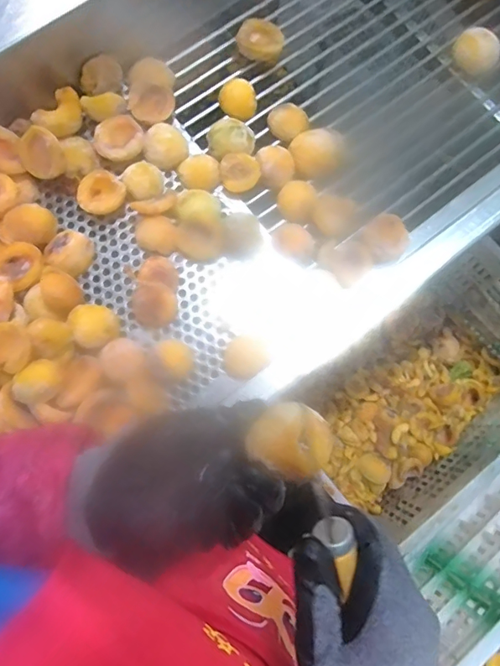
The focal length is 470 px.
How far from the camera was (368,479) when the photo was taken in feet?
3.314

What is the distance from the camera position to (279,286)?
59.3 cm

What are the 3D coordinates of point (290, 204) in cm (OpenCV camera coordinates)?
(5.4, -17.1, 62.1)

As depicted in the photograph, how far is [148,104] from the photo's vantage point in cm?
62.4

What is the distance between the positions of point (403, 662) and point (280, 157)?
0.547 meters

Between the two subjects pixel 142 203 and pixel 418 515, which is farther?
pixel 418 515

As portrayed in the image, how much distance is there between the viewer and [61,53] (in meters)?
0.583

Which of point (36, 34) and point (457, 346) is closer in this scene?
point (36, 34)

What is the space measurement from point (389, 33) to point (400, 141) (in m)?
0.183

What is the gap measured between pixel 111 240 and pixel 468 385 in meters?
0.854

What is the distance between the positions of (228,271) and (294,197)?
133 millimetres

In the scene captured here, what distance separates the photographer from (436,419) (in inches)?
39.70

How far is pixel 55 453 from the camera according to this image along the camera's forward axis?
313 mm

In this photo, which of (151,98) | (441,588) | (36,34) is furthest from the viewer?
(441,588)

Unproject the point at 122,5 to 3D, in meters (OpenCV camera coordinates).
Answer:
(-0.157, -0.405, 0.579)

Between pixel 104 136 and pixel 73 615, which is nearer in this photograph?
pixel 73 615

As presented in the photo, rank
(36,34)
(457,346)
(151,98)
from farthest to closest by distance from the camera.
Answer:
(457,346)
(151,98)
(36,34)

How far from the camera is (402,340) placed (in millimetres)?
1155

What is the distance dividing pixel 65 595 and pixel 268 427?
0.451 ft

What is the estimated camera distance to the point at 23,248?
56.6 centimetres

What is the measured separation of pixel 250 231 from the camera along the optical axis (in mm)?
605

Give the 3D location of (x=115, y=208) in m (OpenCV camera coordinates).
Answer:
(-0.174, -0.161, 0.604)

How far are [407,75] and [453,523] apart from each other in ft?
2.350
